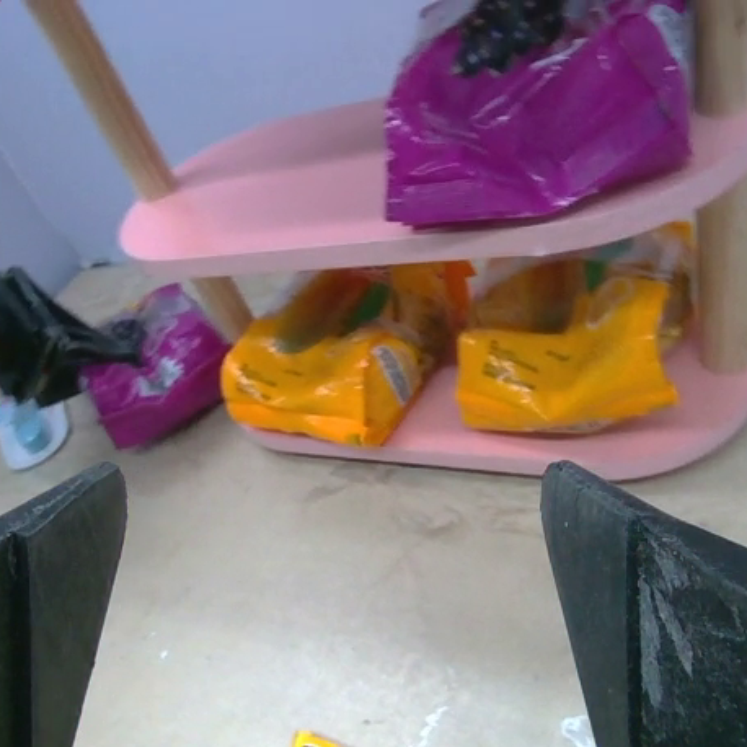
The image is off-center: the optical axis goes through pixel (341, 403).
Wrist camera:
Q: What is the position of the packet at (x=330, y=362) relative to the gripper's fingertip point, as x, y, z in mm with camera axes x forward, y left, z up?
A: (339, 6, 43)
